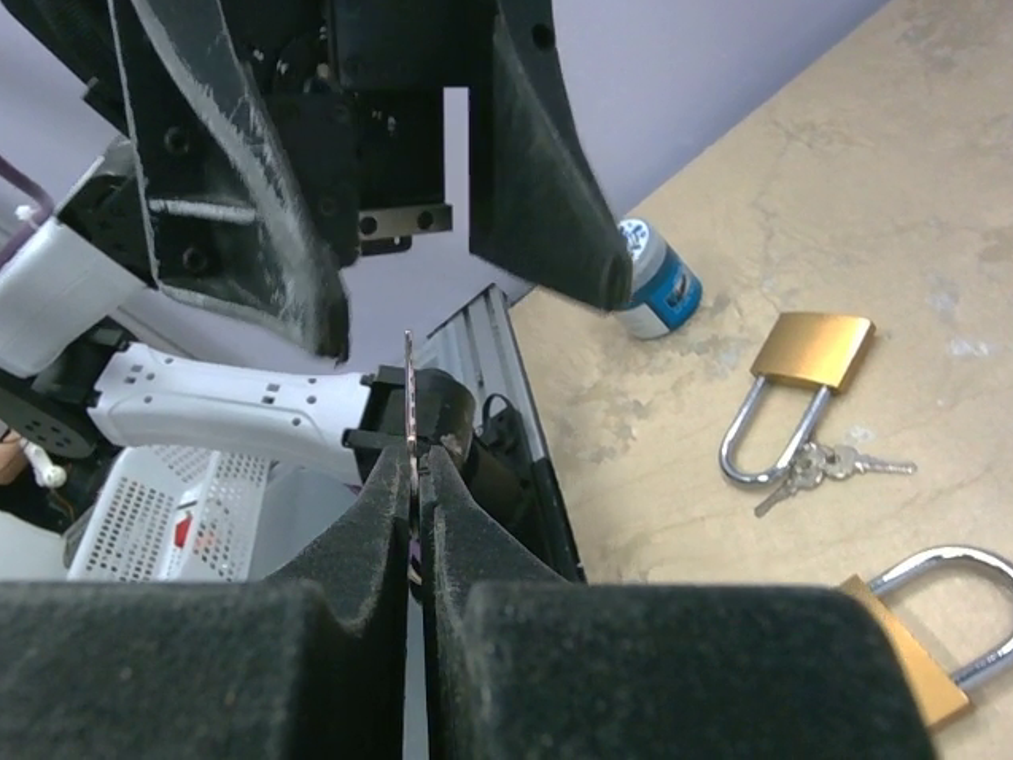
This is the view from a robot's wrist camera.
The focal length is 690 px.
Hooking the padlock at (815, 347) and towing it leftward across the picture would take it which way, away from the centre or toward the centre?

toward the centre

Viewed upside down, would the small silver key at (805, 474) look higher in the photo than the padlock?

yes

